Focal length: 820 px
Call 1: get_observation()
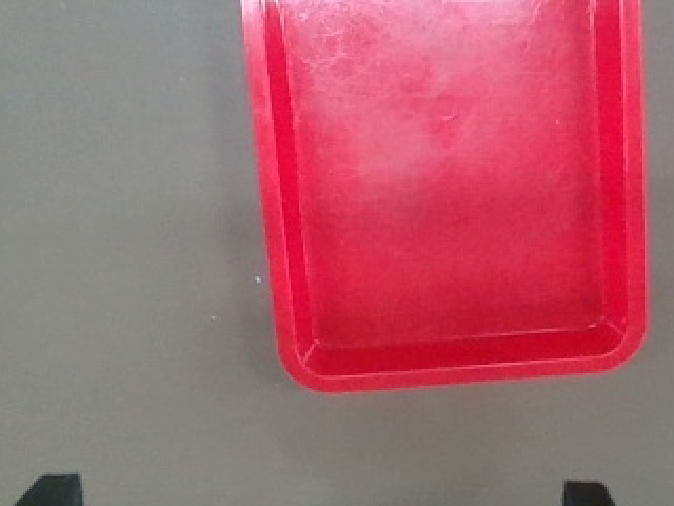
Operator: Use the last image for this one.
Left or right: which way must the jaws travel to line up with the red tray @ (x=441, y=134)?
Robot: right
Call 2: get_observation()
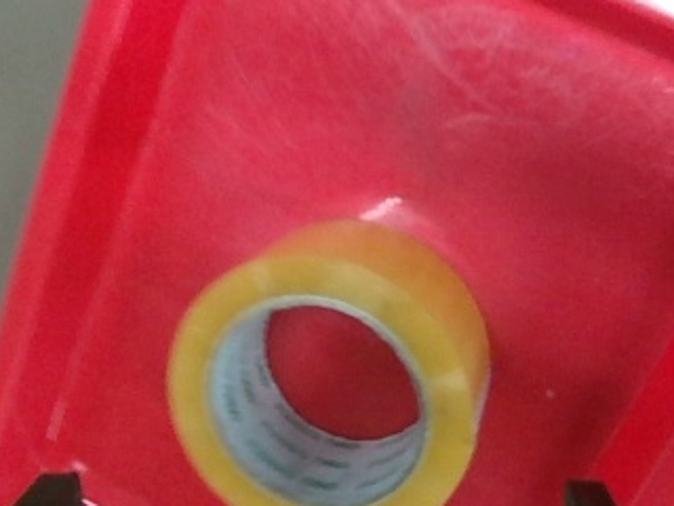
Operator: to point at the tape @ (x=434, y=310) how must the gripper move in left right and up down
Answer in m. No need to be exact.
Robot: 0.03 meters to the right, 0.01 meters up
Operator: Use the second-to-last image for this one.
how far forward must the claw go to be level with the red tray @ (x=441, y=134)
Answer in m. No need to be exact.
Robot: 0.43 meters
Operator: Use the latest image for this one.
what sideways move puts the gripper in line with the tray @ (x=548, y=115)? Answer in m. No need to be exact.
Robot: 0.07 meters to the right
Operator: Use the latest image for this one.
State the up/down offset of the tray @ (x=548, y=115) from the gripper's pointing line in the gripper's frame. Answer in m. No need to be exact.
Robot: 0.08 meters up
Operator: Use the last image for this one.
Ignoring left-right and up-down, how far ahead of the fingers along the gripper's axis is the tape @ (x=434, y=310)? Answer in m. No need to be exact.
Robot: 0.11 meters
